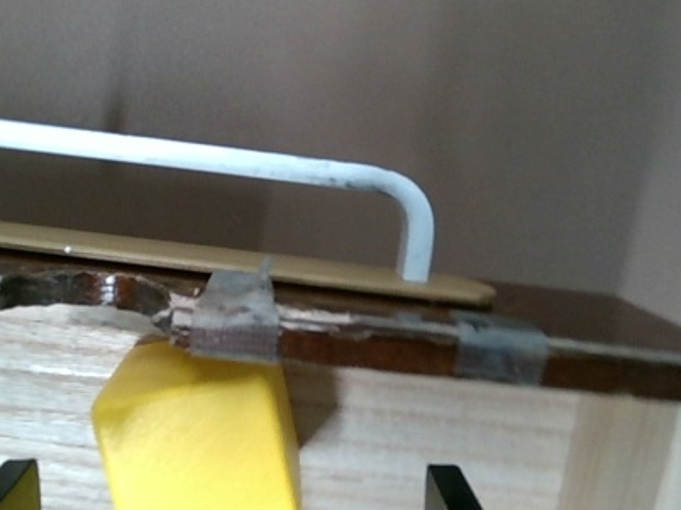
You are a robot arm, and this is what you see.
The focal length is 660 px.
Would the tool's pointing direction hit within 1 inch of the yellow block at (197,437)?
Yes.
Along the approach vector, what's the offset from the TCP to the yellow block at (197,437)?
12 millimeters.
